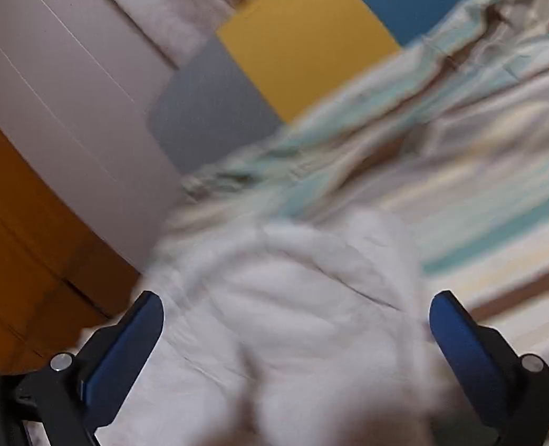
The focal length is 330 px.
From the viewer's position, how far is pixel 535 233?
0.545ft

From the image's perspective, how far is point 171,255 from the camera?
2.419ft

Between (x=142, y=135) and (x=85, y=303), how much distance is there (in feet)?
2.905

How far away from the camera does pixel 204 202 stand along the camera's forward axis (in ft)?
2.846

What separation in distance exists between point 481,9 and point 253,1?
641mm

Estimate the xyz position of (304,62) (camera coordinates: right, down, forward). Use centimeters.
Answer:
(7.6, -42.7, 79.4)

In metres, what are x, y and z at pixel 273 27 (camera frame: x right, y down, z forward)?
(-0.008, -0.531, 0.775)

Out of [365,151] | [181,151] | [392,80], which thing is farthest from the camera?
[181,151]

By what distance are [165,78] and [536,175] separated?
1.268 metres

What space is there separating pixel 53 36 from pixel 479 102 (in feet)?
5.303

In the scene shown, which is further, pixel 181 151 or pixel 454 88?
pixel 181 151

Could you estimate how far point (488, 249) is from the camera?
190mm

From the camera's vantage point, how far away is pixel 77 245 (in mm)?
1542

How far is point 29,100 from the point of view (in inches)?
48.87

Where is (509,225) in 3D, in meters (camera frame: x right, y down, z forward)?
(0.164, 0.004, 0.186)

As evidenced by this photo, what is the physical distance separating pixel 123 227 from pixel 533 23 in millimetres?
1887

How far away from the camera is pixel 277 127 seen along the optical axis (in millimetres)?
882

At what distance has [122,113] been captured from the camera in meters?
1.258

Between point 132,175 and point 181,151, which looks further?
point 132,175

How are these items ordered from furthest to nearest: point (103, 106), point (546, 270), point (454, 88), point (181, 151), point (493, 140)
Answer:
point (103, 106) > point (181, 151) > point (454, 88) > point (493, 140) > point (546, 270)

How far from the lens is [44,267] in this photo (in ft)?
4.311

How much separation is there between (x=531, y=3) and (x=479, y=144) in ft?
1.903
